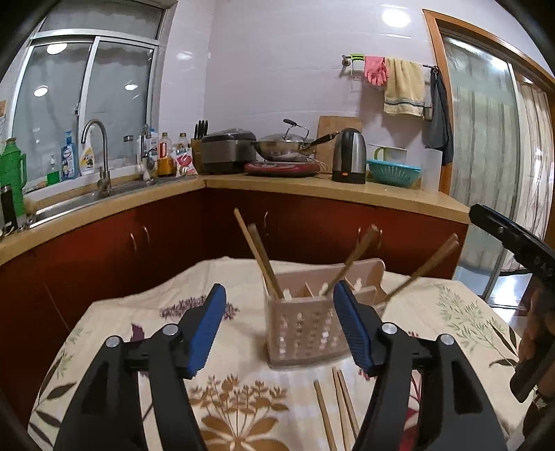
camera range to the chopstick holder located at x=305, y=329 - 25 centimeters
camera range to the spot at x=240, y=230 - 92 centimeters
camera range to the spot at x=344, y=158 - 77 centimeters
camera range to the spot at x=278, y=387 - 25 centimeters
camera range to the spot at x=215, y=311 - 10 centimeters
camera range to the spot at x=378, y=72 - 79 centimeters
